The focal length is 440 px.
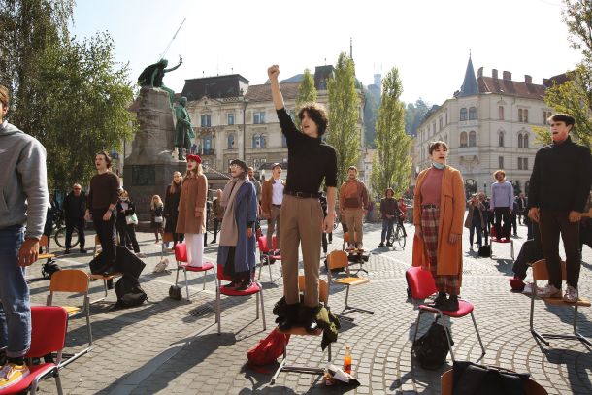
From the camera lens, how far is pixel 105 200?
738 cm

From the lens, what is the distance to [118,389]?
12.4ft

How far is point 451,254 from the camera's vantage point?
4809 millimetres

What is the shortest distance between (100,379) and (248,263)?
249 centimetres

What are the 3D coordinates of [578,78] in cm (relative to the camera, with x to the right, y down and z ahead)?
(1016, -429, 1566)

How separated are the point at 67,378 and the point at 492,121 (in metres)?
65.6

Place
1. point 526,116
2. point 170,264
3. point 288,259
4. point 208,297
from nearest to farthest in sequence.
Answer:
point 288,259 → point 208,297 → point 170,264 → point 526,116

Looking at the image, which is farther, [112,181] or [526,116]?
[526,116]

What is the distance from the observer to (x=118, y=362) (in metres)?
4.44

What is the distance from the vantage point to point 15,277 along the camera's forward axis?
321 centimetres

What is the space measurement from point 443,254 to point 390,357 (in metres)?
1.25

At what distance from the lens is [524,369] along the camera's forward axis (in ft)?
14.0

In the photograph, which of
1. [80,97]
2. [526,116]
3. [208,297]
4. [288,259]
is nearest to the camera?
[288,259]

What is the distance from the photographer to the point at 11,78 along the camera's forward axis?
2064 centimetres

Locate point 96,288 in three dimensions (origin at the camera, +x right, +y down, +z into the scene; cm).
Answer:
(-358, 164, 783)

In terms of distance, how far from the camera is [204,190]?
776 centimetres

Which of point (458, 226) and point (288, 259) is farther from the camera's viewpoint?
point (458, 226)

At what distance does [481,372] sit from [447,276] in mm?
2154

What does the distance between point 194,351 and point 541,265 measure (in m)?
4.22

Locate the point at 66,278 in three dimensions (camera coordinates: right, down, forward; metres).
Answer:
(-2.45, 0.86, 4.65)

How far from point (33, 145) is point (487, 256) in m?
12.0

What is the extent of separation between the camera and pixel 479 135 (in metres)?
61.4

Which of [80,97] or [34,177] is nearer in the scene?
[34,177]
